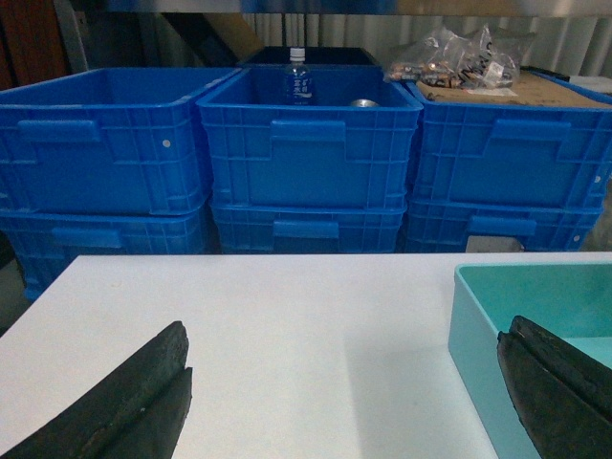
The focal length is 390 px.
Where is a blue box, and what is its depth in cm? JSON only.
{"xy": [330, 153], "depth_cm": 55.8}
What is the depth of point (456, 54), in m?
0.739
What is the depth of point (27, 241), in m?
0.601
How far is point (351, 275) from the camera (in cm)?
54.2
